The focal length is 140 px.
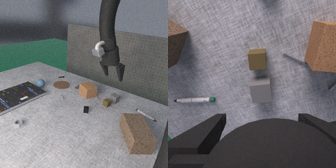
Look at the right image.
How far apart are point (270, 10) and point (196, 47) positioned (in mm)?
137

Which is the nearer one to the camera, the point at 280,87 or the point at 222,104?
the point at 280,87

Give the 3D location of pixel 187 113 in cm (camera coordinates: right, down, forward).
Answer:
(-14.8, 6.9, 31.7)

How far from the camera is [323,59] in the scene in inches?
6.93

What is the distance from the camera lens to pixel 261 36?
0.723ft

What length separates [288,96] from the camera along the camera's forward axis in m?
0.27

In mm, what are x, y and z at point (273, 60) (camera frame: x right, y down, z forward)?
(37, -40, 236)

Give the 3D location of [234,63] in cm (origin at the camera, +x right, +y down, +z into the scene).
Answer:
(-3.1, -3.6, 24.7)

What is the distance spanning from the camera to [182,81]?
27.7 centimetres

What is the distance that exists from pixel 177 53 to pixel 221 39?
0.08 meters

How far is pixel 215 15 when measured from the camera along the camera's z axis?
0.696ft

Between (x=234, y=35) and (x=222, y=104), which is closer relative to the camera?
(x=234, y=35)

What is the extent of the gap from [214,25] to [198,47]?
48 millimetres

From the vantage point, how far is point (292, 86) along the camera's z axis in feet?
0.84

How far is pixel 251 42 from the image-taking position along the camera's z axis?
22.6cm

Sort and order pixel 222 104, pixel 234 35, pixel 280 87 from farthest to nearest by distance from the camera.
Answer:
1. pixel 222 104
2. pixel 280 87
3. pixel 234 35

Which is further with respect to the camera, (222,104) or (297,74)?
(222,104)

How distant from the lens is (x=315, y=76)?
0.794 feet

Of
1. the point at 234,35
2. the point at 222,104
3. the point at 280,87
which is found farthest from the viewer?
the point at 222,104

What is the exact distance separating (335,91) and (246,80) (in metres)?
0.16

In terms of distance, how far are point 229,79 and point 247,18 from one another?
0.11 meters

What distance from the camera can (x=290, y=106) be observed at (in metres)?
0.28

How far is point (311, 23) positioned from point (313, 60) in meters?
0.06
